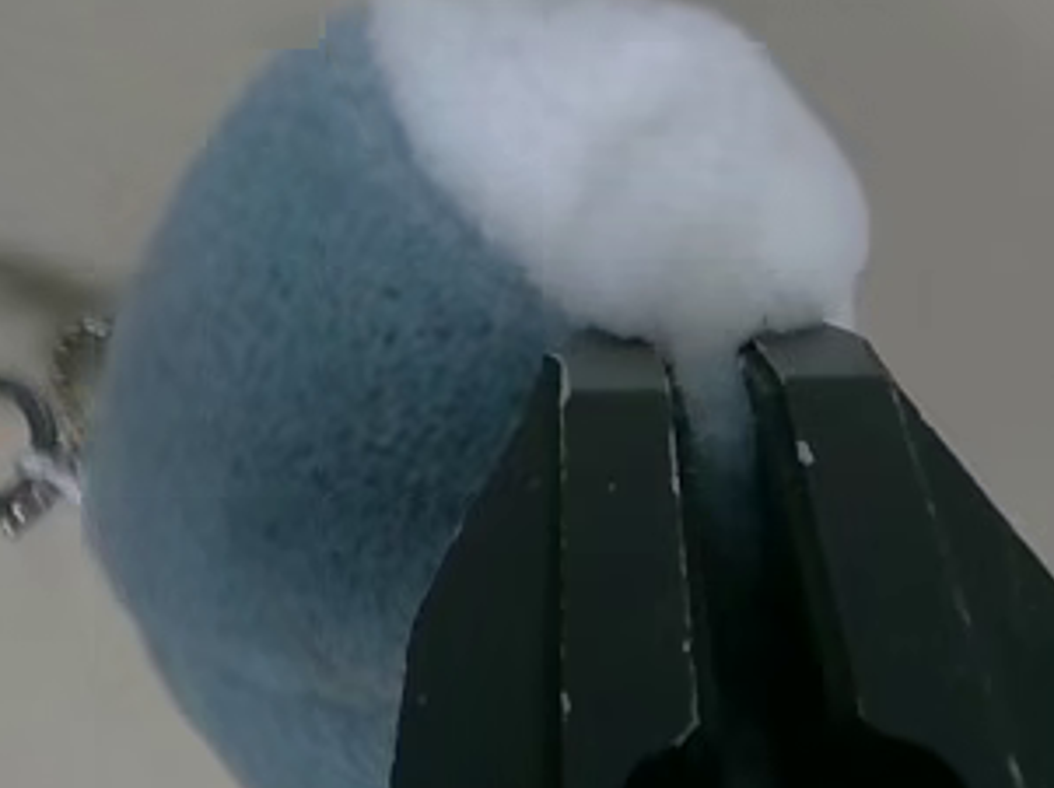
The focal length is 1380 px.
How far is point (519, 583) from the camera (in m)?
0.069
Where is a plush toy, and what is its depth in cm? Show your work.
Location: (509, 162)
Opposite edges: (145, 630), (775, 69)
Apparent span = √((775 − 145)² + (630 − 69)²) = 844 px
True span ≈ 6.7 cm
Distance = focal length × true span / apparent span = 1380 × 6.7 / 844 = 11.0 cm
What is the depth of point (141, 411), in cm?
11.0
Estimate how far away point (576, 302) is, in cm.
9.5
